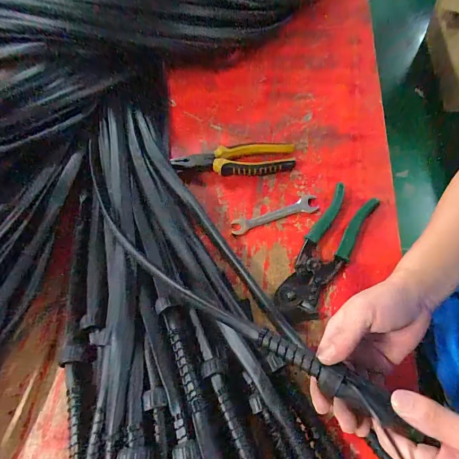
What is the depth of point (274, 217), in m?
0.477
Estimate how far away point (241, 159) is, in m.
0.508
